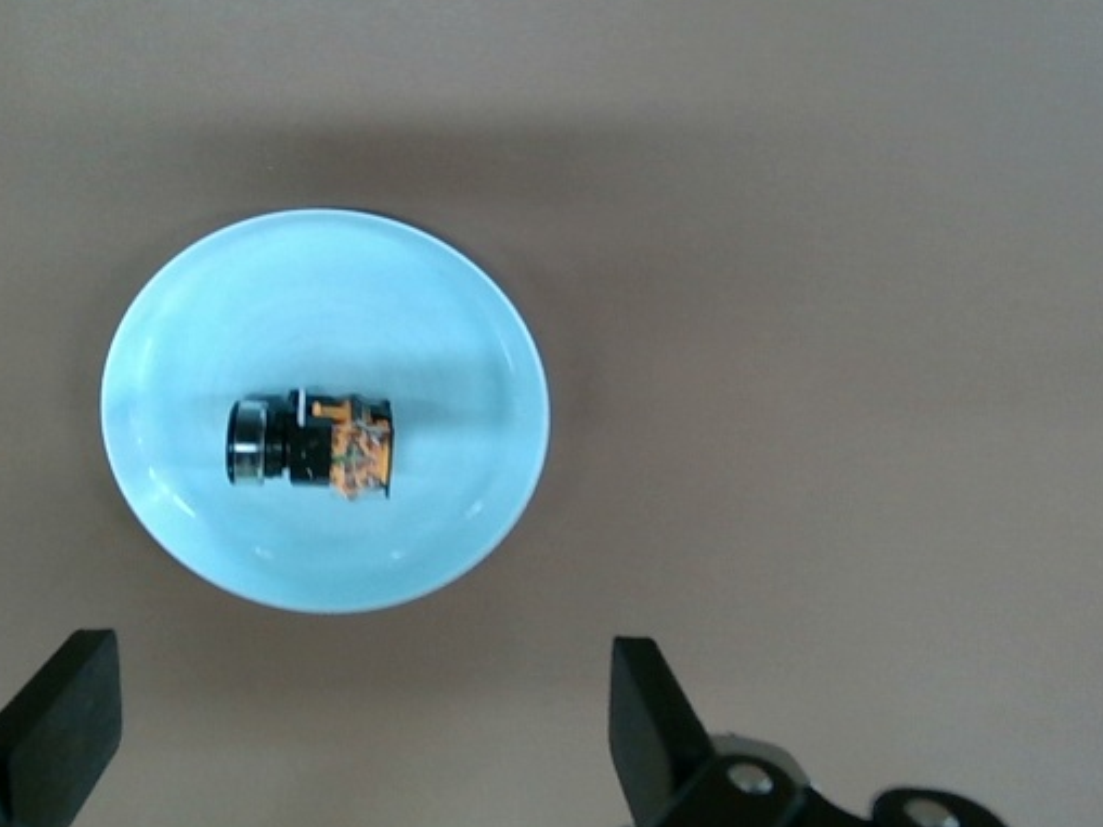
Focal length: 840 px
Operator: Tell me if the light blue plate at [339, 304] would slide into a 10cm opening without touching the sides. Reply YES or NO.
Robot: NO
